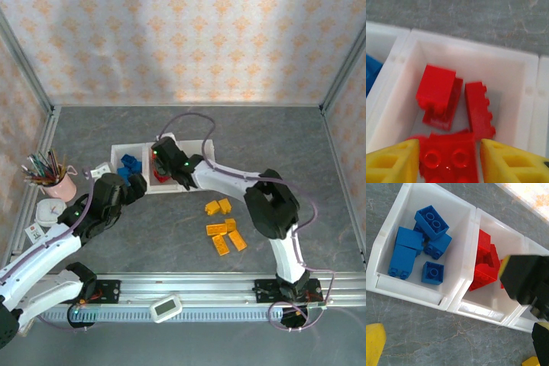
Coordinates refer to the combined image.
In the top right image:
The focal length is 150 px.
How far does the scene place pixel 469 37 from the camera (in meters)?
0.236

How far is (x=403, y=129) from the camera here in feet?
0.529

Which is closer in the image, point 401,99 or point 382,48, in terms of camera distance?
point 401,99

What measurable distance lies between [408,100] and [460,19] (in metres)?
0.171

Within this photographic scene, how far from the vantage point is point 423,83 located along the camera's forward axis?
0.474ft

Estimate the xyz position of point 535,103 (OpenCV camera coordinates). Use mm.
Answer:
(60, 9, 117)

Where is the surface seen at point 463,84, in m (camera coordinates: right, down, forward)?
(0.007, -0.009, 0.189)

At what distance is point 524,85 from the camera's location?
0.122m

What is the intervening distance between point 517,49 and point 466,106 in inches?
4.71

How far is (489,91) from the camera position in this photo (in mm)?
198

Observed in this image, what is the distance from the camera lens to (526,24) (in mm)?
242

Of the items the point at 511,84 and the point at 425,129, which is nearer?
the point at 511,84

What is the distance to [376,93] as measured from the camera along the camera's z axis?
12.2cm

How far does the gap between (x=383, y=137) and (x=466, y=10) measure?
0.237 m

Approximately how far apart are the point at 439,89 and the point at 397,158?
0.085 meters

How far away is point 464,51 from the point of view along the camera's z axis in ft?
0.451

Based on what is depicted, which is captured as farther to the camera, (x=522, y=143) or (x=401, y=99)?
(x=401, y=99)
